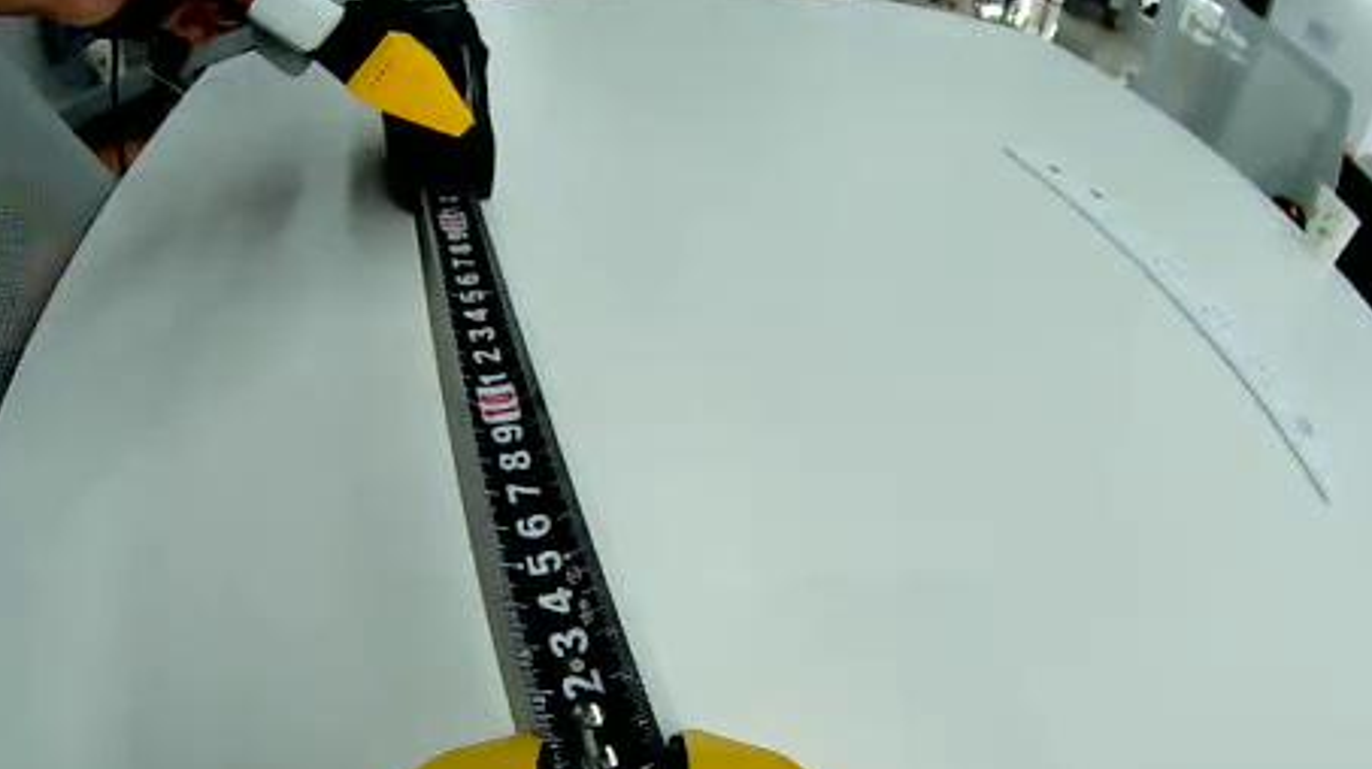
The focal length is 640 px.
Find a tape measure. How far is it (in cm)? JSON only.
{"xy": [576, 685], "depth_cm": 11.8}
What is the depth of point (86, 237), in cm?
26.3
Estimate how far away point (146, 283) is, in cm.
22.6
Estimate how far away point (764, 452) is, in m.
0.174
